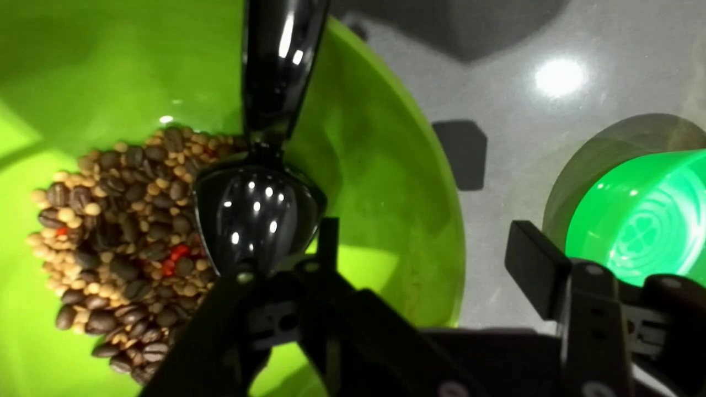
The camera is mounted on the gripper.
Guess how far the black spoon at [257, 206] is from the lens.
15.2 centimeters.
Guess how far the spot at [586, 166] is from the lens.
23.2 centimeters.
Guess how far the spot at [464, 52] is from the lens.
20.4 centimeters.
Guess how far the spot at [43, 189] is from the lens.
17.1 centimeters.
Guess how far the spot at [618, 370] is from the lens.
7.4 centimeters.
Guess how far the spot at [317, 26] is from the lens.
10.1 centimeters.
